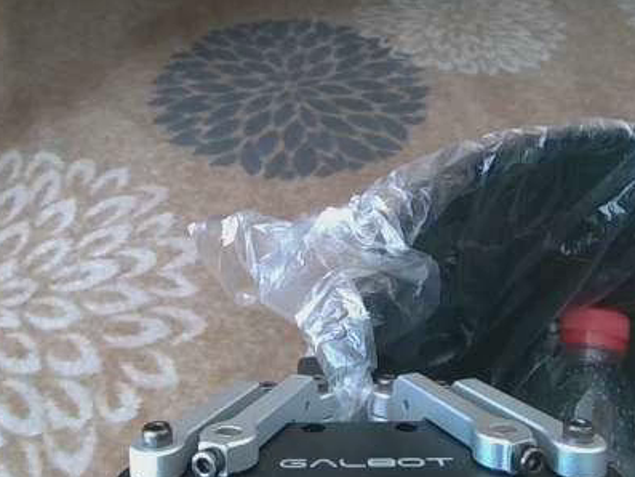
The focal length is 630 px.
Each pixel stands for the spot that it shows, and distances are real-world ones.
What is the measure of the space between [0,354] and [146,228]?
189 mm

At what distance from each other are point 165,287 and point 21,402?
16.2 cm

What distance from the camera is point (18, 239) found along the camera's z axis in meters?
0.66

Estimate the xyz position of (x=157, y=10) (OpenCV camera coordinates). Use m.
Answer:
(-0.255, -0.364, 0.996)

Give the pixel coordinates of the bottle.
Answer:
(592, 368)

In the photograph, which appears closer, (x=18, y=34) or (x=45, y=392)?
(x=45, y=392)

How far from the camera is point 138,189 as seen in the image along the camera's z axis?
71.7 cm

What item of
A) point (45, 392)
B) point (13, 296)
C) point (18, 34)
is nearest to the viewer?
point (45, 392)

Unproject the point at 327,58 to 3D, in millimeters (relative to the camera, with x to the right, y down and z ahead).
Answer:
(14, -263, 916)

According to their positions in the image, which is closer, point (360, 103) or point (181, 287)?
point (181, 287)

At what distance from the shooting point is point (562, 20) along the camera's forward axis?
101.6 centimetres

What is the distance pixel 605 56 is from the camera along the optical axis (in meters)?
0.94

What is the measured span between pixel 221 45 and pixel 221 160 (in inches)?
10.40

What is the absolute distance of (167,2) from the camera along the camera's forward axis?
3.324ft

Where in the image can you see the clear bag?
[311, 272]

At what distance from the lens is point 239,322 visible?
0.60 meters

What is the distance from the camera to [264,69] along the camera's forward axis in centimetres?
89.1

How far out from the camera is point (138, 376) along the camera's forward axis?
1.827 ft

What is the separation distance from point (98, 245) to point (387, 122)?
390 millimetres
